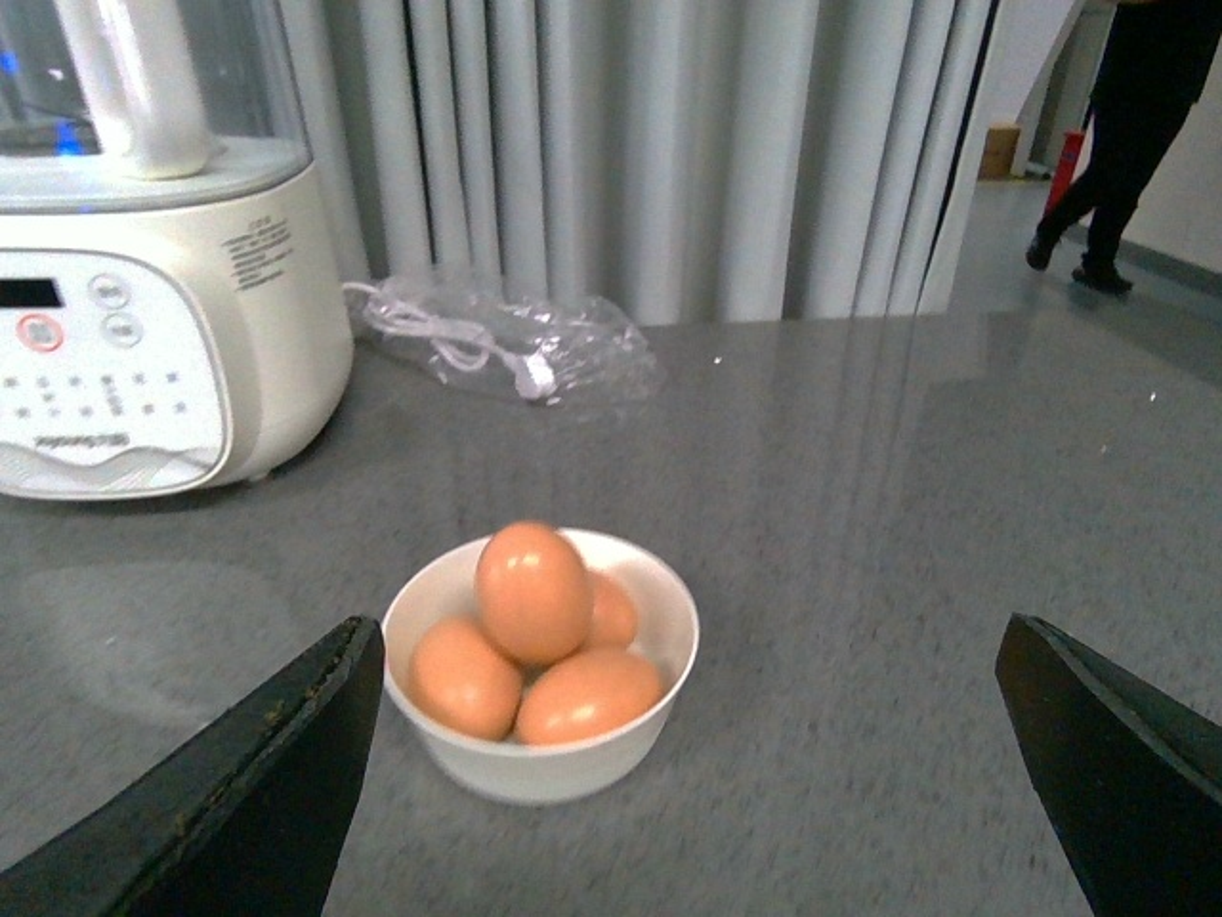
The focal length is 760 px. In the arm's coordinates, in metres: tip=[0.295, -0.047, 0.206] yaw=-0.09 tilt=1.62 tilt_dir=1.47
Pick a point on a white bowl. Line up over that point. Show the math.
White bowl: pixel (545, 765)
Spot straight below the gripper: below the image
Offset right in the image ≈ -0.032 m
Offset up in the image ≈ 0.094 m
Image right, in the arm's axes = (cos(yaw), sin(yaw)) = (cos(-0.09), sin(-0.09)) = (0.996, -0.090)
Image up, in the arm's axes = (-sin(yaw), cos(yaw)) = (0.090, 0.996)
Move = offset right · image right + offset up · image up = -0.032 · (0.996, -0.090) + 0.094 · (0.090, 0.996) = (-0.023, 0.097) m
Goal = tip + move = (0.295, -0.047) + (-0.023, 0.097) = (0.272, 0.050) m
Distance to move = √((-0.023)² + 0.097²) = 0.100 m
Lined up before moving (within 0.02 m)? 0.100 ≥ 0.02, so no
